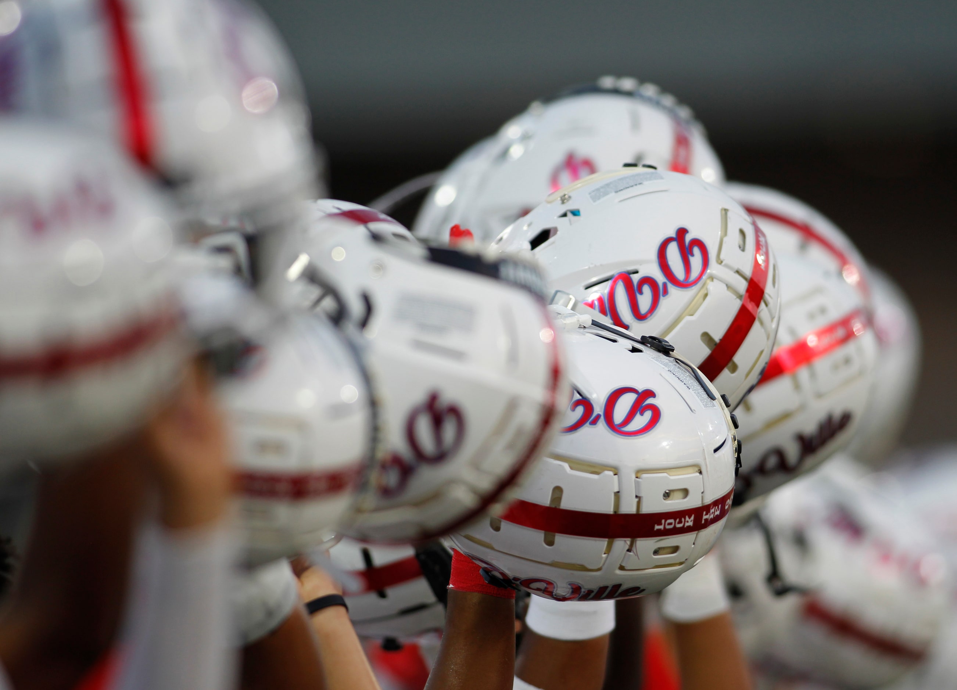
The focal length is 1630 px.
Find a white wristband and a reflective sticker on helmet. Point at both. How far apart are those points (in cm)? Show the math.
White wristband: at (262, 599), depth: about 131.6 cm
Reflective sticker on helmet: at (616, 521), depth: about 137.6 cm
Gap across the image: about 29.7 cm
Depth gap = 137.6 - 131.6 = 6.0 cm
Straight-line distance = sqrt(gap across the image^2 + depth gap^2) = sqrt(29.7^2 + 6.0^2) = 30.3 cm
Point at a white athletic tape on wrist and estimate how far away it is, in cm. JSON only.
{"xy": [570, 618], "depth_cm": 159.8}
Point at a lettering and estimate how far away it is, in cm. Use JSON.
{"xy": [423, 444], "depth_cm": 119.6}
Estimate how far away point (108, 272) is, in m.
0.994
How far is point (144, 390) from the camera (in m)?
1.023
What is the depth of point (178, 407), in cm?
106.7
